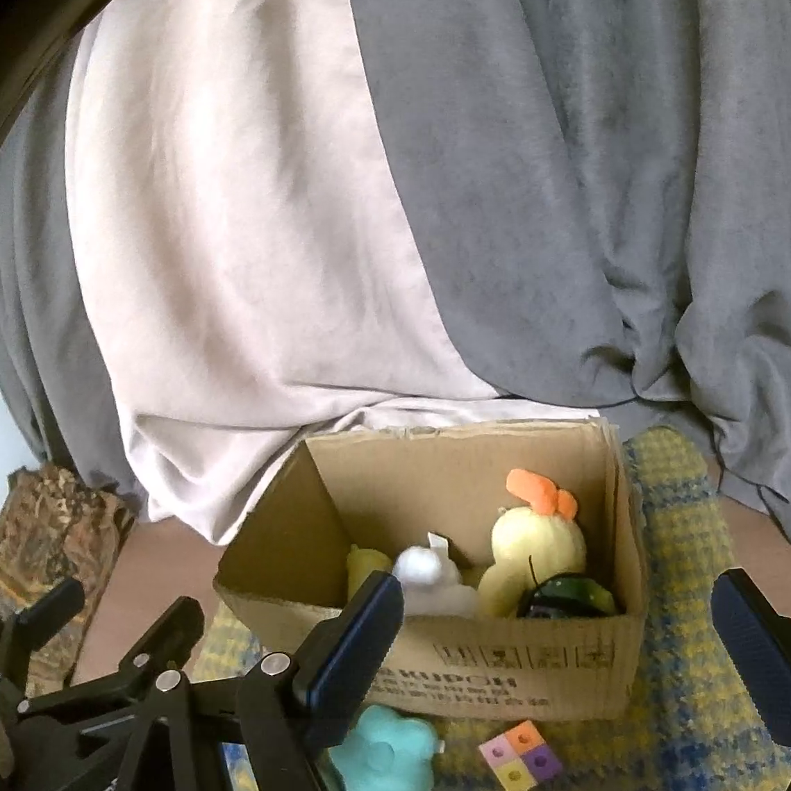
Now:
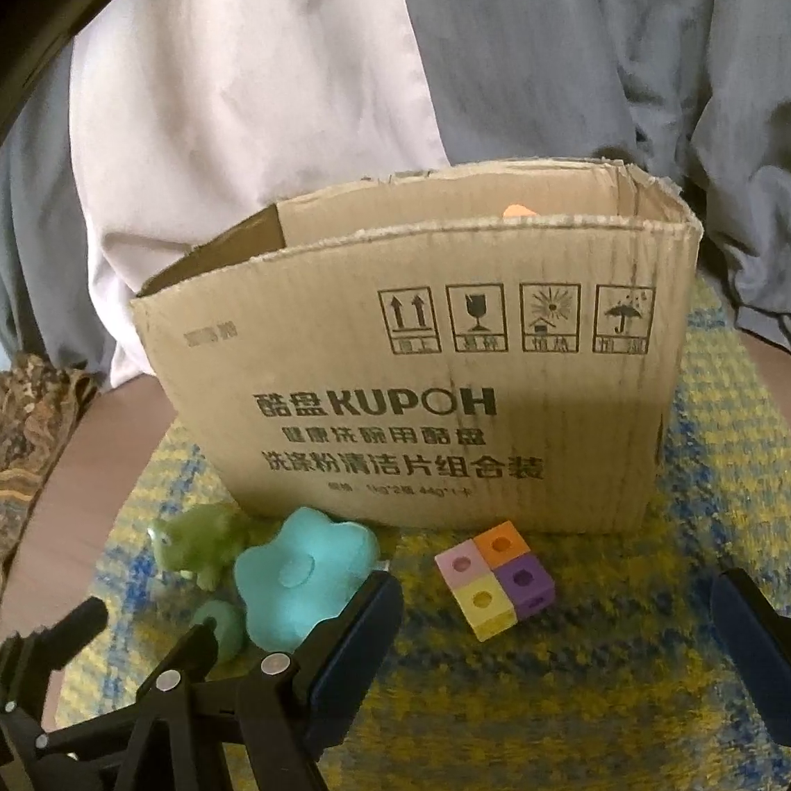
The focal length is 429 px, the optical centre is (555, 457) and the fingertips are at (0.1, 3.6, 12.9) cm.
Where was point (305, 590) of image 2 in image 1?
[390, 771]
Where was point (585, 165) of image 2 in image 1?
[574, 425]
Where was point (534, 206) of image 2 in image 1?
[533, 467]
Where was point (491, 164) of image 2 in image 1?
[492, 421]
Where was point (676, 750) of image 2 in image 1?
out of view
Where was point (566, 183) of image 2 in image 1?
[559, 443]
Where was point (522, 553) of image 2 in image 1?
[539, 744]
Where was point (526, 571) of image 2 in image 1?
[542, 756]
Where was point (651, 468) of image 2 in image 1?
[627, 683]
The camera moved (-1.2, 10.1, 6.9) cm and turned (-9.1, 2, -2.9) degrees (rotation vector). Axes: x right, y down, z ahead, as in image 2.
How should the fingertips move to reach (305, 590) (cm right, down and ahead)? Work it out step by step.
In image 1: (390, 771)
Lens distortion: too large to triangulate
Depth: about 15.8 cm
Right of the camera: about -11.0 cm
Down from the camera: about 5.9 cm
From the fingertips = (right, down, depth) - fingertips = (-11.0, 5.9, 15.8) - (0.1, 3.6, 12.9) = (-11.1, 2.3, 2.9) cm
Between the fingers? no
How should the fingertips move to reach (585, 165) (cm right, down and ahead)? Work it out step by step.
In image 1: (574, 425)
Lens distortion: too large to triangulate
Depth: about 20.0 cm
Right of the camera: about 1.7 cm
Down from the camera: about -16.4 cm
From the fingertips = (right, down, depth) - fingertips = (1.7, -16.4, 20.0) - (0.1, 3.6, 12.9) = (1.6, -20.0, 7.1) cm
Between the fingers? no
